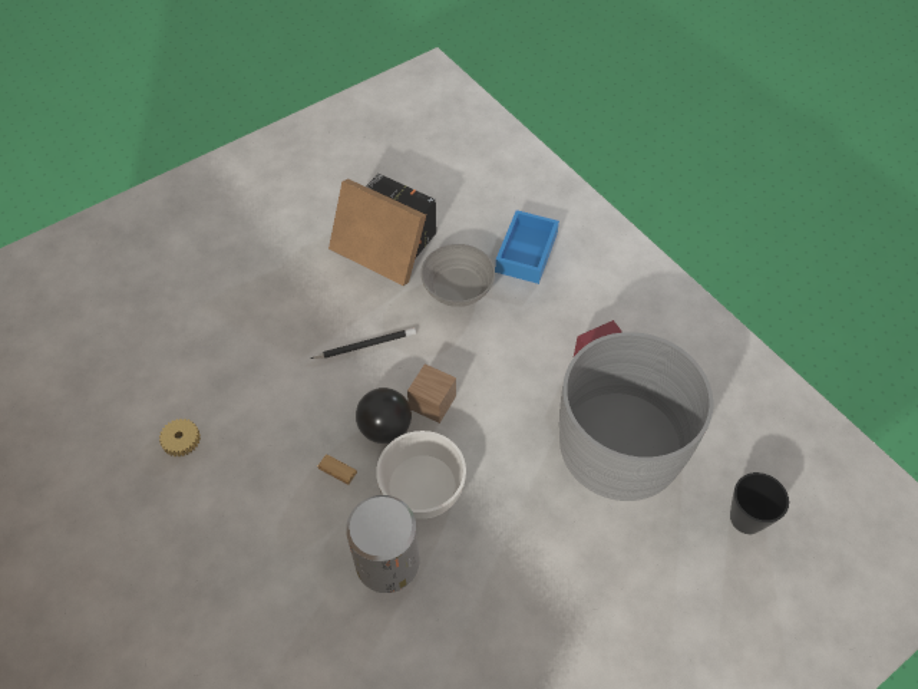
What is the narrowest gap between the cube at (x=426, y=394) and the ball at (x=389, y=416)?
0.7cm
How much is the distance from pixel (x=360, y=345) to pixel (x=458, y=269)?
18.5cm
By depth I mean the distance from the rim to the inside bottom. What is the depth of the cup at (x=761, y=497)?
5.9cm
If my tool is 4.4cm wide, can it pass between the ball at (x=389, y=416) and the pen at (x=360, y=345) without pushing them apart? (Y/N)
Y
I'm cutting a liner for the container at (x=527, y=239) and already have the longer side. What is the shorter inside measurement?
5.4cm
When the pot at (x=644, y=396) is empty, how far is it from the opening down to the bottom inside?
12.2cm
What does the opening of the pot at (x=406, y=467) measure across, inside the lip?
9.9cm
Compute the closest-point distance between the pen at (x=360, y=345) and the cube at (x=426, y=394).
7.5cm
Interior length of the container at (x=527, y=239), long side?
8.8cm
